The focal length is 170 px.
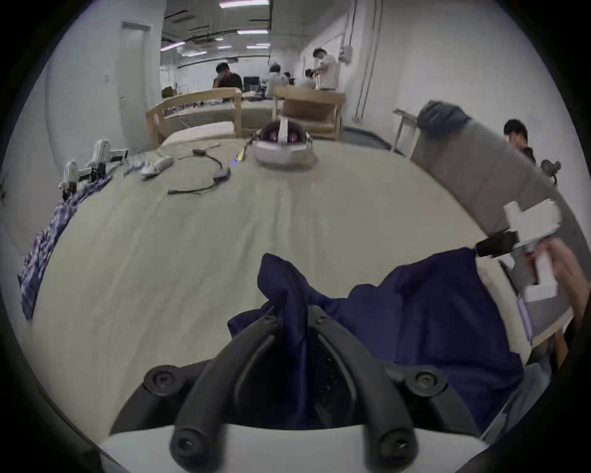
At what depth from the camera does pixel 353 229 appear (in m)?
0.33

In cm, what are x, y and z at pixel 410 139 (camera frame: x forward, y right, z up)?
(208.4, 179.0, 151.9)

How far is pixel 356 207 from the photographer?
0.39 meters

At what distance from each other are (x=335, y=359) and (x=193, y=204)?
38.4cm

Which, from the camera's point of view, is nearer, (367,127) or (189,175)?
(189,175)

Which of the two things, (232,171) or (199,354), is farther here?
(232,171)

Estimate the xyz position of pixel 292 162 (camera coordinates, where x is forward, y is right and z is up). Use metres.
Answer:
(0.470, -0.009, 0.211)

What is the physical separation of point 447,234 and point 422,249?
160 millimetres

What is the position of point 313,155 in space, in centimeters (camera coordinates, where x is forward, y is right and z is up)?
(58.5, 6.3, 29.5)

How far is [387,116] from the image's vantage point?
2499 mm

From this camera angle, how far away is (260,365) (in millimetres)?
62

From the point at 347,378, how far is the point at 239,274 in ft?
0.71

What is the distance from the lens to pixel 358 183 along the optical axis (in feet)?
1.55

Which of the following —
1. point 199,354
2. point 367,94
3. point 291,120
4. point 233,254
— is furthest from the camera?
point 367,94

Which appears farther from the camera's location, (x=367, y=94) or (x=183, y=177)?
(x=367, y=94)

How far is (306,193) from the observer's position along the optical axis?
1.320ft

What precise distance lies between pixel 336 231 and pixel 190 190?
0.36 m

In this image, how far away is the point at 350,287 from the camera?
248mm

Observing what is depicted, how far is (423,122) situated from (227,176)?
87.8 centimetres

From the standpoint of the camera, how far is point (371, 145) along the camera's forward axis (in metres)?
2.62

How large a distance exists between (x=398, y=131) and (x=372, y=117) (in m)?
1.20

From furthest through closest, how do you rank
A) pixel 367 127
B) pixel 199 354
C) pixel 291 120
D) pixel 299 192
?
pixel 367 127 → pixel 291 120 → pixel 299 192 → pixel 199 354

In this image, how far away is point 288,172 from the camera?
0.47 m
